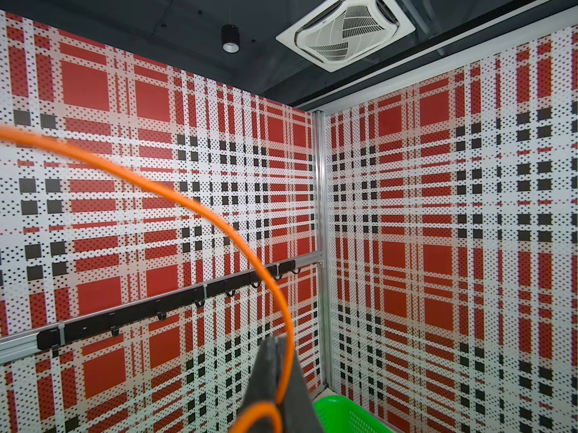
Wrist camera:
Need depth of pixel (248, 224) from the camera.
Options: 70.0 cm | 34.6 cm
70.0 cm
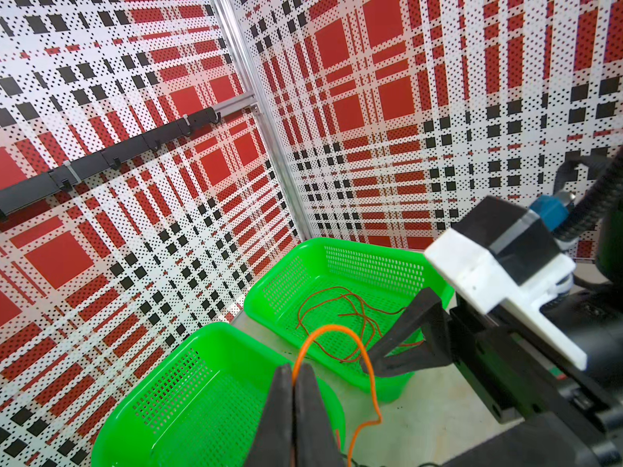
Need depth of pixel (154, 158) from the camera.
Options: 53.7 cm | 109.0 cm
53.7 cm
